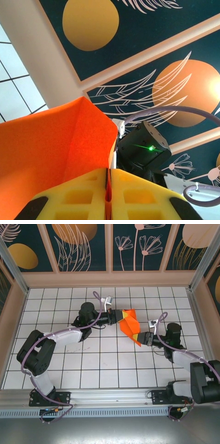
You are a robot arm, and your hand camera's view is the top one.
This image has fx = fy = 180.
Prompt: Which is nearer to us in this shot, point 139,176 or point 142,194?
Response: Closer: point 142,194

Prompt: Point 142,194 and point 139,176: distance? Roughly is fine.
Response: Straight line: 235mm.

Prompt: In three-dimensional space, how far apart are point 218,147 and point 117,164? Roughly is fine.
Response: It's about 528mm.

